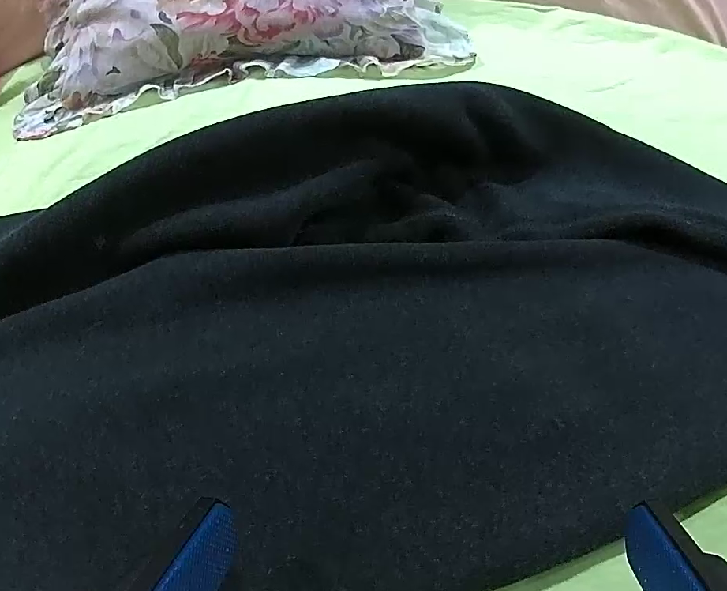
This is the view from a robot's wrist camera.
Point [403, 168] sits 0.240m from the camera.
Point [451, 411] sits 0.157m from the camera.
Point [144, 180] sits 0.203m from the camera.
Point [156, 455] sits 0.147m from the camera.
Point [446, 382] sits 0.165m from the camera.
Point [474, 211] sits 0.248m from the camera.
